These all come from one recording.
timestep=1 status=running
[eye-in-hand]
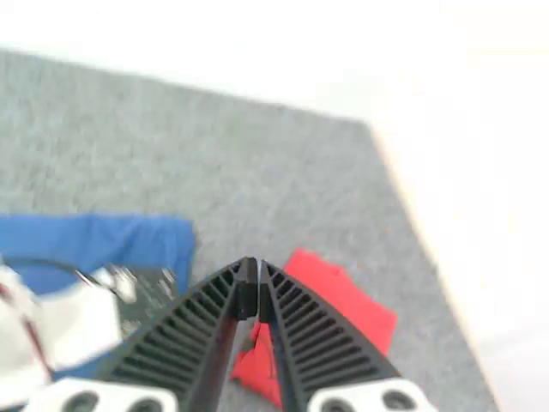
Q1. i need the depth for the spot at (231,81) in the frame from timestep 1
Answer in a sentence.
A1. The spot at (231,81) in the frame from timestep 1 lies at roughly 55.0 cm from the camera.

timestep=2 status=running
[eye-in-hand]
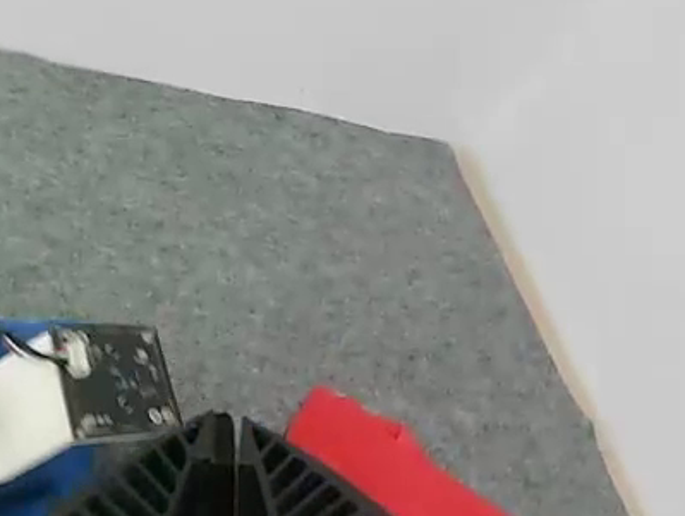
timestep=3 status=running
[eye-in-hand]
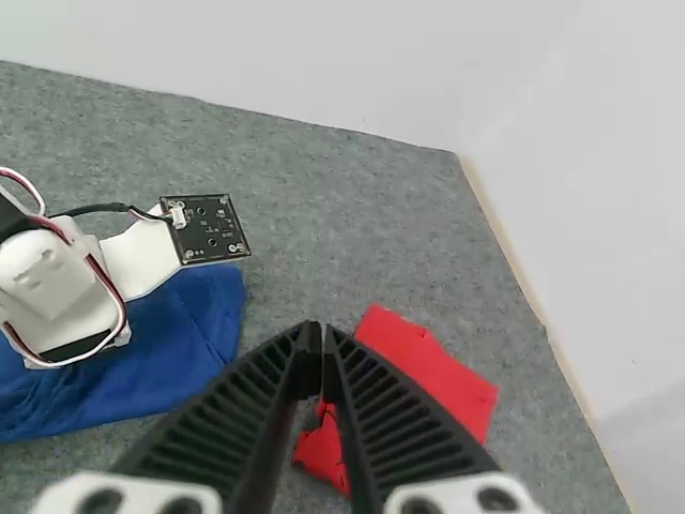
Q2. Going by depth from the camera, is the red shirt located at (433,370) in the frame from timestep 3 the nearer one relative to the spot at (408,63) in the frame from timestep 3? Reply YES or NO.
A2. YES

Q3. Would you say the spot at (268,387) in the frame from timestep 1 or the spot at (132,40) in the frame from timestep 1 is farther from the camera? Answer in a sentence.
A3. Between the spot at (268,387) in the frame from timestep 1 and the spot at (132,40) in the frame from timestep 1, the more distant from the lens is the spot at (132,40) in the frame from timestep 1.

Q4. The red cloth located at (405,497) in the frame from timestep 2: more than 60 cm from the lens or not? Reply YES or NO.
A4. NO

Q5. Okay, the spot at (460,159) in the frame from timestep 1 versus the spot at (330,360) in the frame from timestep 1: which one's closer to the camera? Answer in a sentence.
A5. Of the spot at (460,159) in the frame from timestep 1 and the spot at (330,360) in the frame from timestep 1, the lower depth value goes to the spot at (330,360) in the frame from timestep 1.

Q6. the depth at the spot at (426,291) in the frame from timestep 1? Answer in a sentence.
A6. The photo places the spot at (426,291) in the frame from timestep 1 at a depth of 52.9 cm.

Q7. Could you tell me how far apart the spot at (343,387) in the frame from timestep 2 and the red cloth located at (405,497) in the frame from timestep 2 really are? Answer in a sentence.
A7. Going straight from the spot at (343,387) in the frame from timestep 2 to the red cloth located at (405,497) in the frame from timestep 2 covers 8.7 cm.

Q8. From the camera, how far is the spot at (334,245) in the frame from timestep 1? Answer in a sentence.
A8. The distance from the camera to the spot at (334,245) in the frame from timestep 1 comes out to 50.2 cm.

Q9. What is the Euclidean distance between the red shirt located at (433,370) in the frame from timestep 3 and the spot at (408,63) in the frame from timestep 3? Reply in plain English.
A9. Straight-line distance, the red shirt located at (433,370) in the frame from timestep 3 to the spot at (408,63) in the frame from timestep 3: 33.4 cm.

